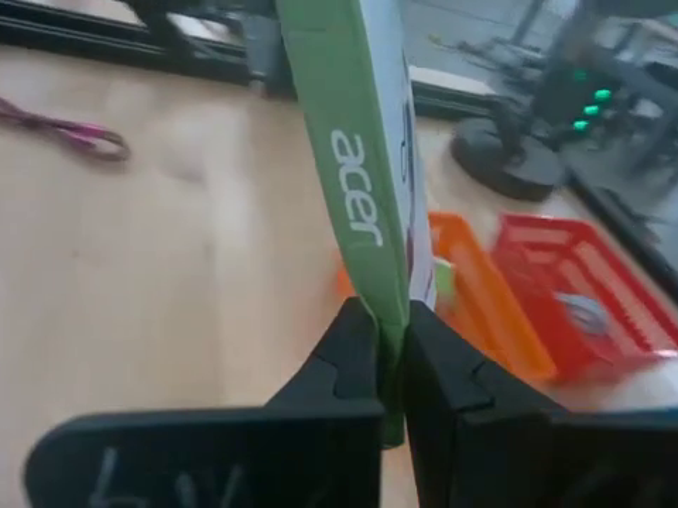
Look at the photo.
Operator: Is point (209, 98) farther from the camera than point (57, 336)?
[A] No
[B] Yes
Robot: B
Operator: How far away does point (41, 357) sit from the point where this was shot?
[A] 256 millimetres
[B] 455 millimetres
[C] 806 millimetres
Robot: A
Operator: Checking: how far is point (654, 253) from my camera right now?
[A] 517 millimetres
[B] 890 millimetres
[C] 175 millimetres
[D] 301 millimetres
Robot: A
Operator: So how far away from us is point (428, 425) in this picture?
[A] 72 millimetres
[B] 19 millimetres
[C] 37 millimetres
Robot: A
